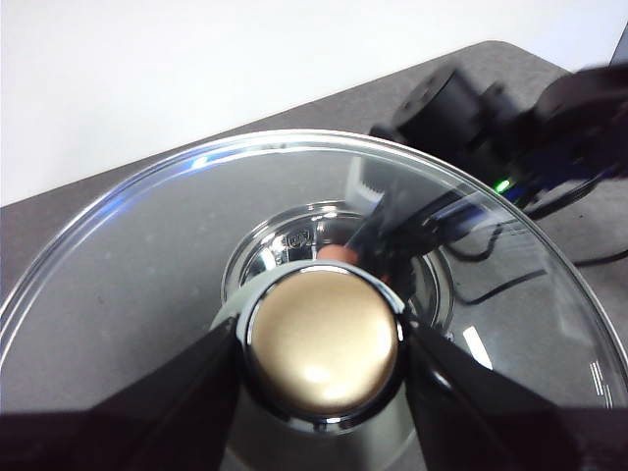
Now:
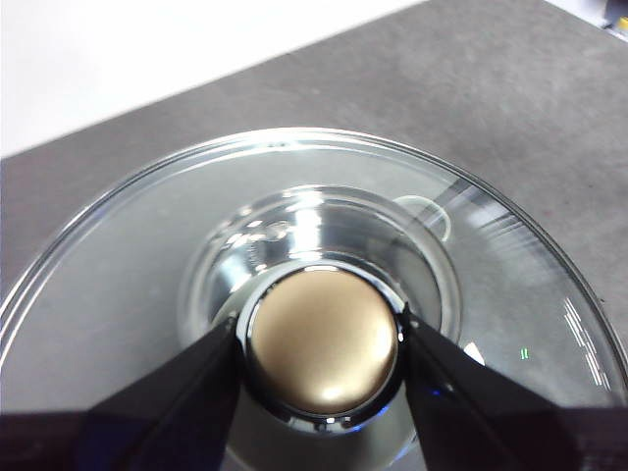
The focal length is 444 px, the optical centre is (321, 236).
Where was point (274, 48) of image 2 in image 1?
[298, 96]
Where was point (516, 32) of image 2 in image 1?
[515, 85]
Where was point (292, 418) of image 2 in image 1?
moved
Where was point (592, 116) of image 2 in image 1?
hidden
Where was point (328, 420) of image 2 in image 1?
moved
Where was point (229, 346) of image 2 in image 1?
on the gripper
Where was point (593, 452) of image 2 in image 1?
on the gripper
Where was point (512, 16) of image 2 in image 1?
[512, 71]
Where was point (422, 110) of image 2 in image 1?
hidden
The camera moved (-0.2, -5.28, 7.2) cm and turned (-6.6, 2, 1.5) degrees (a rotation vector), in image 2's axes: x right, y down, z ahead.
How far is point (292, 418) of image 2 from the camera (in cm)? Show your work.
Match in image 1: it moved, so can't triangulate
Depth by eye ≈ 10.2 cm
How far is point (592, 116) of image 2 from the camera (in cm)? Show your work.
Match in image 1: hidden, so can't triangulate
Depth by eye ≈ 73.4 cm
